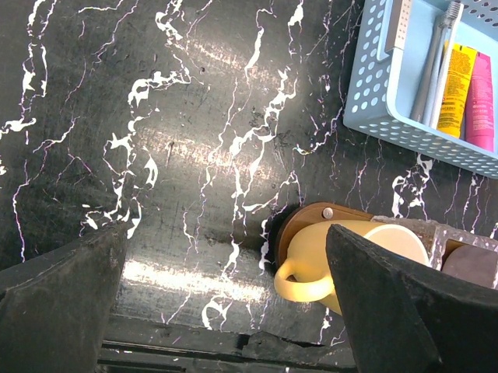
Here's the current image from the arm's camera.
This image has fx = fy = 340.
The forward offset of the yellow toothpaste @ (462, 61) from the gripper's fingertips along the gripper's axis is 12.5 in.
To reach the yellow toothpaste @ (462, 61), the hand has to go right.
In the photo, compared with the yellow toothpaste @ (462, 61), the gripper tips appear lower.
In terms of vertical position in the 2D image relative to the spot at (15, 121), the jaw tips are further down.
